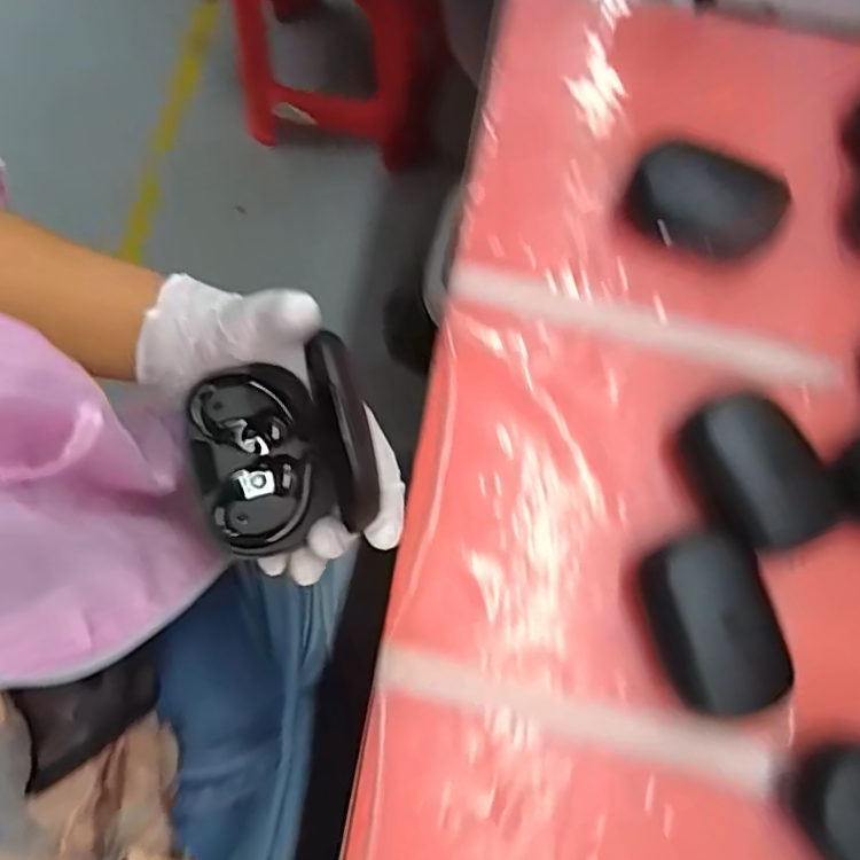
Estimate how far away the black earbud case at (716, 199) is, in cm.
35.3
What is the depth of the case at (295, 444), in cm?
28.3
